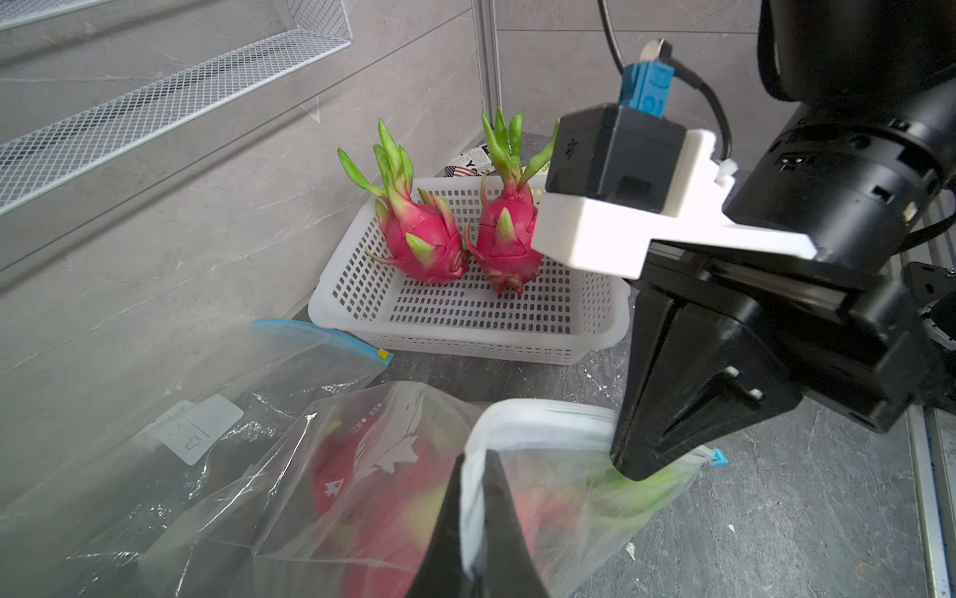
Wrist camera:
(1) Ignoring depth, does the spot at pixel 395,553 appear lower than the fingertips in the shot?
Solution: yes
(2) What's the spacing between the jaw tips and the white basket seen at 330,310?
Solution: 34.5 cm
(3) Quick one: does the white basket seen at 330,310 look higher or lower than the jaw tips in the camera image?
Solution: higher
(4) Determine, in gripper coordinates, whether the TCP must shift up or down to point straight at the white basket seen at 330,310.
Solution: down
